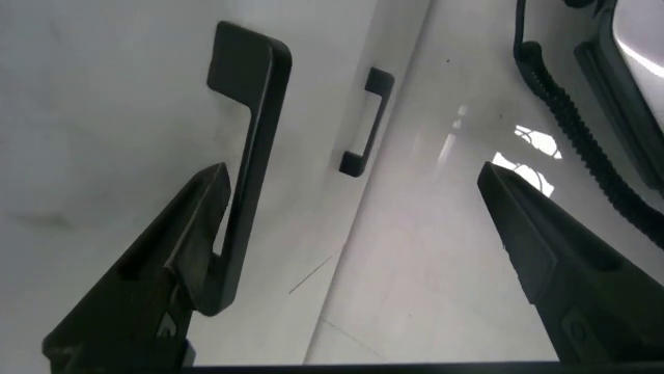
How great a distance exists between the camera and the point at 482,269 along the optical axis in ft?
1.664

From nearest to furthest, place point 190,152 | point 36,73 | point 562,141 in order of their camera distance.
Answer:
point 36,73
point 190,152
point 562,141

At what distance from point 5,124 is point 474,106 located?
490 mm

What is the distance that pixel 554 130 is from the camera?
0.438m

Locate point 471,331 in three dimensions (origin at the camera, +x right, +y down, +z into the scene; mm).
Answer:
(217, 217, 530)

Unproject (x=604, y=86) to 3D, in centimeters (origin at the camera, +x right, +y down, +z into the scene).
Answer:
(19.9, -7.7, 24.7)

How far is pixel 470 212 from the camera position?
500 millimetres

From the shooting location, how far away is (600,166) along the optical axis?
0.410m

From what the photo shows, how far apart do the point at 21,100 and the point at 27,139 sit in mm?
11

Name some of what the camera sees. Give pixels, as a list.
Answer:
- cable (565, 99)

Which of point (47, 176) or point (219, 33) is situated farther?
point (219, 33)

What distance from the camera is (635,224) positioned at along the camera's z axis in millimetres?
404

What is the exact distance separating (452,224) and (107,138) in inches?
18.93

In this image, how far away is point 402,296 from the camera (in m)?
0.573

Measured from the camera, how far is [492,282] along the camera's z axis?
504 mm

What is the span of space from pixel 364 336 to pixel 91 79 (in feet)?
1.996

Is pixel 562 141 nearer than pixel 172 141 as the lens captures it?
No

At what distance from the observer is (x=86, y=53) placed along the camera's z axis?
0.097 meters
